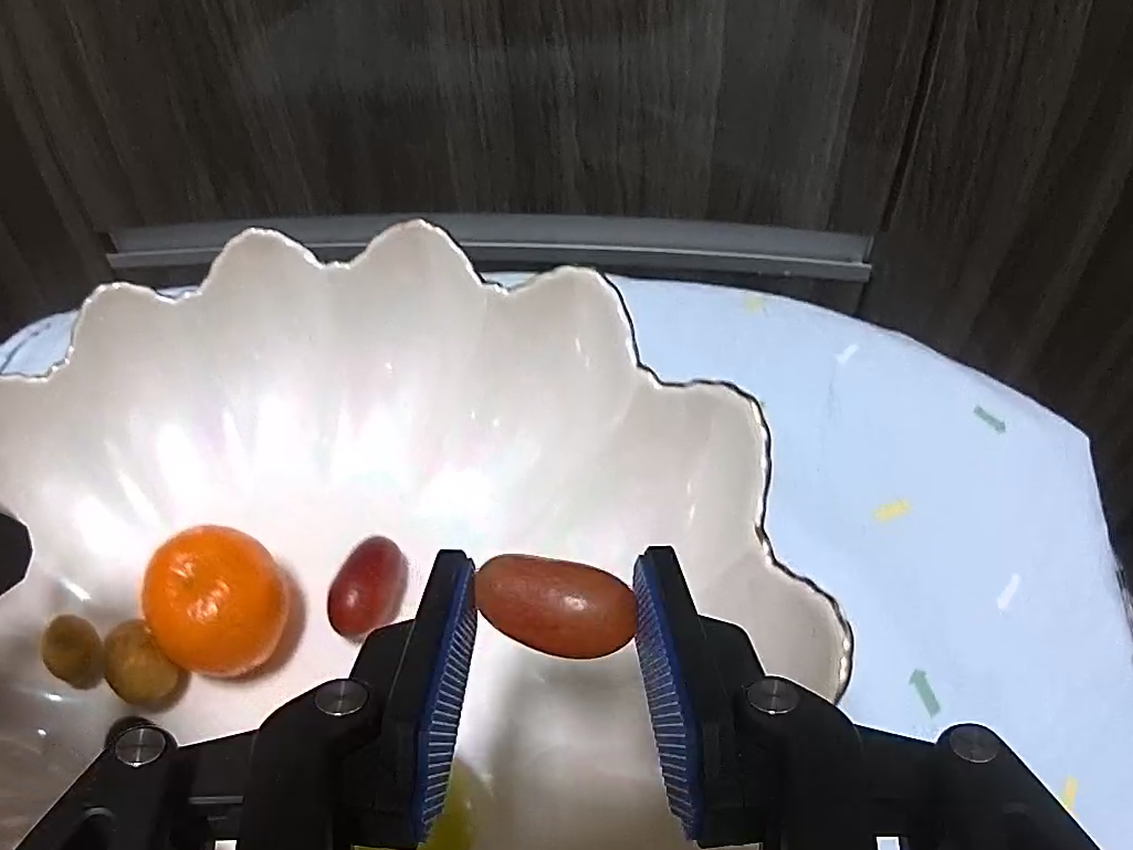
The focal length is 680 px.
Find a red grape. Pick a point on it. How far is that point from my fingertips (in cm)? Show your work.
Where the fingertips would meet: at (558, 578), depth ≈ 12.9 cm
Red grape: at (364, 586), depth ≈ 18.7 cm
Ahead = object depth − fingertip depth = 18.7 − 12.9 = 5.8 cm
Right of the fingertips ≈ -5.6 cm
Down from the fingertips ≈ 2.0 cm
Distance = √(ahead² + right² + down²) = √(5.8² + (-5.6)² + 2.0²) = 8.3 cm
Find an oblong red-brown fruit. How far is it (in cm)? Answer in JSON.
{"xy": [557, 605], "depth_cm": 11.4}
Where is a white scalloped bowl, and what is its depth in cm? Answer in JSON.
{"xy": [345, 348], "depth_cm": 22.5}
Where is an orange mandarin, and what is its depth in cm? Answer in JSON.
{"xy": [214, 599], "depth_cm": 16.6}
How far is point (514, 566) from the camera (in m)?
0.119
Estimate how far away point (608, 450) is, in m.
0.192
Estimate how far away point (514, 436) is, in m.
0.210
